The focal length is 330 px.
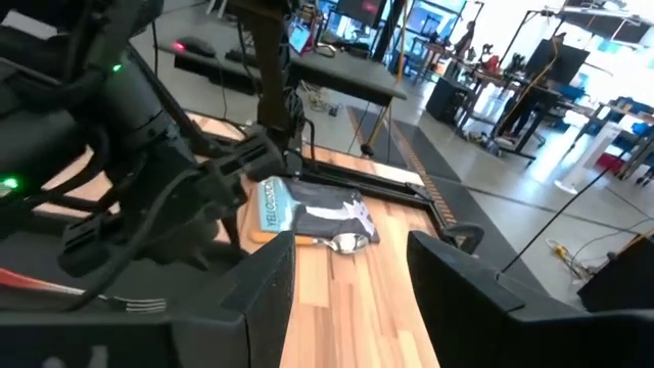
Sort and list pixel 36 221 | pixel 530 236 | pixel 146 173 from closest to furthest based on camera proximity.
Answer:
pixel 146 173 → pixel 36 221 → pixel 530 236

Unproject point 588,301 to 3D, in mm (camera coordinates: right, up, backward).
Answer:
(1700, -735, -2108)

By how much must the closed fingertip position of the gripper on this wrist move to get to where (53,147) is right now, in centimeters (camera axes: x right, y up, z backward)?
(-16.5, 4.1, -7.7)

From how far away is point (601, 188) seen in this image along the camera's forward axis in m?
4.752

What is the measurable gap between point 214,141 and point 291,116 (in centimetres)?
18.9

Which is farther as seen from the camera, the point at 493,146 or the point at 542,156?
the point at 542,156

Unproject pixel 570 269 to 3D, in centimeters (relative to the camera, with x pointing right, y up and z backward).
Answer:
(193.5, -64.7, -256.9)

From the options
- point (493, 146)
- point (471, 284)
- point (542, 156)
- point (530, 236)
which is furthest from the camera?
point (542, 156)

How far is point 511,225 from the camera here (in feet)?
9.358

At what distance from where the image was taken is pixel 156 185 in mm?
246

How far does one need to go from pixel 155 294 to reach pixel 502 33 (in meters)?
5.349

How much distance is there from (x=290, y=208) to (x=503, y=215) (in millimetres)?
2882

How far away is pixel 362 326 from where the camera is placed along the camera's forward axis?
17.60 inches

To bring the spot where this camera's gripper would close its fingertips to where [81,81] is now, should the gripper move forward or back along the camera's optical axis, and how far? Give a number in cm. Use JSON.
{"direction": "forward", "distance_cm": 7.1}

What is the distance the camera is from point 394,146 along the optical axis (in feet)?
11.560

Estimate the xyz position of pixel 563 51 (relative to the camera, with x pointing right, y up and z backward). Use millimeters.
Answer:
(2743, 1551, -3750)

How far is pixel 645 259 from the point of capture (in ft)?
6.131

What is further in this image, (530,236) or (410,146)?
(410,146)

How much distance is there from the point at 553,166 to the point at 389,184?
5048 millimetres

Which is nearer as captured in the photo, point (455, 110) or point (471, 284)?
point (471, 284)

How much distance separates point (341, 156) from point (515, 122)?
170.30 inches

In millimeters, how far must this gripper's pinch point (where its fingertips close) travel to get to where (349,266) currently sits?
446

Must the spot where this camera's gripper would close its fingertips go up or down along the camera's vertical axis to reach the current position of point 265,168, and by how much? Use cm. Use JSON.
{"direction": "up", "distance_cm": 3.4}

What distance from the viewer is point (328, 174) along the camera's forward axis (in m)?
0.748

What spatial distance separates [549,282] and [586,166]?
250.9 centimetres

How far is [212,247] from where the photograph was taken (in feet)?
1.507

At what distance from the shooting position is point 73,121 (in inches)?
7.62
